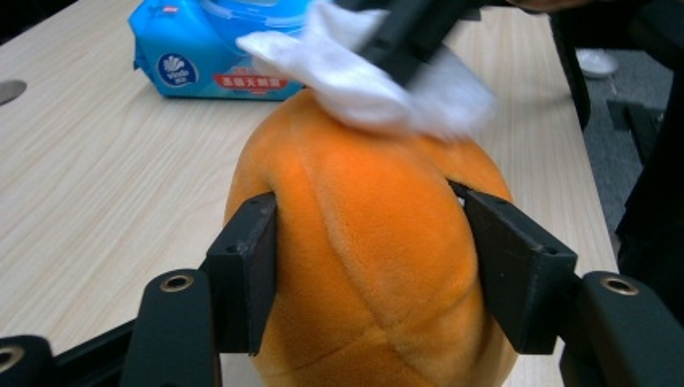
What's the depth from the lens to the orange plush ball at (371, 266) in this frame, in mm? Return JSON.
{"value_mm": 76}
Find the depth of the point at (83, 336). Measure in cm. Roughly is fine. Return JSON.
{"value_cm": 18}
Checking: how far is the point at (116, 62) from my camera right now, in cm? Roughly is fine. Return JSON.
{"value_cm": 36}
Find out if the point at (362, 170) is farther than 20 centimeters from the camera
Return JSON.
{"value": false}
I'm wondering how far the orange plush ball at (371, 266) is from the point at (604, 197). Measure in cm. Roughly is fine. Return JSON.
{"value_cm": 119}
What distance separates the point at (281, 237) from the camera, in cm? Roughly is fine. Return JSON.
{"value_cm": 8}
